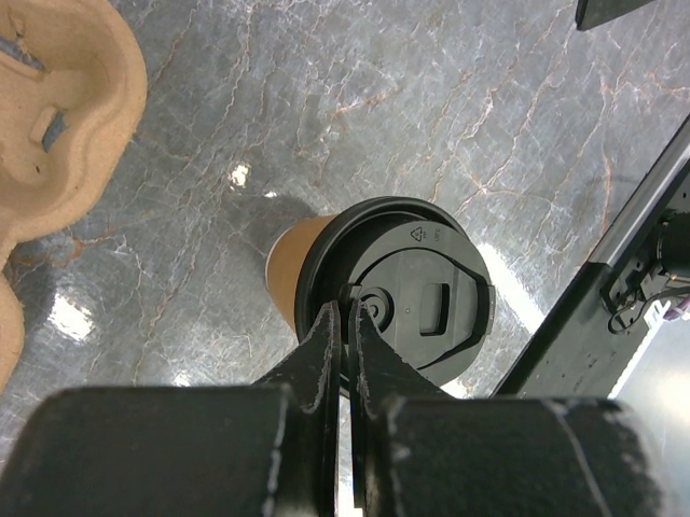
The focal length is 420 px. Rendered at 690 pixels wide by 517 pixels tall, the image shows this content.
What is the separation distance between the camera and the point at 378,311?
15.6cm

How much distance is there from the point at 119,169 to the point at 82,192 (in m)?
0.048

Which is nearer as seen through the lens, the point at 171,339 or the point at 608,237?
the point at 171,339

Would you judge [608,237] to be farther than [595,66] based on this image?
Yes

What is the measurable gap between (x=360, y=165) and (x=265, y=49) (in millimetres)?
86

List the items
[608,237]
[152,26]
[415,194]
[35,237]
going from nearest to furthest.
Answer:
[35,237], [152,26], [415,194], [608,237]

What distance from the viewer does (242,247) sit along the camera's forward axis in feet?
0.792

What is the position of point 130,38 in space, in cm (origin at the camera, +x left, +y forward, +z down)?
(8.8, 16.7, -8.9)

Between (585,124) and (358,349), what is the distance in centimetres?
36.2

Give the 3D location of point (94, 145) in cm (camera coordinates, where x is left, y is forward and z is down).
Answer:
(10.1, 16.5, -4.5)

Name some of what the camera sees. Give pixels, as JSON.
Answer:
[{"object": "brown pulp cup tray", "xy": [65, 119]}]

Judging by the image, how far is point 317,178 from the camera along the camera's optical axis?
257 mm

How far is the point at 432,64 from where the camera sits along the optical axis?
285 mm

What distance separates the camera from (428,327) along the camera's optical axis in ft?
0.565

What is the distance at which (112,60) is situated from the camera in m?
0.168

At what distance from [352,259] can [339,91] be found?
5.66 inches

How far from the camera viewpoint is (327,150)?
0.257 meters

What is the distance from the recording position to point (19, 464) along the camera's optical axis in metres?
0.031
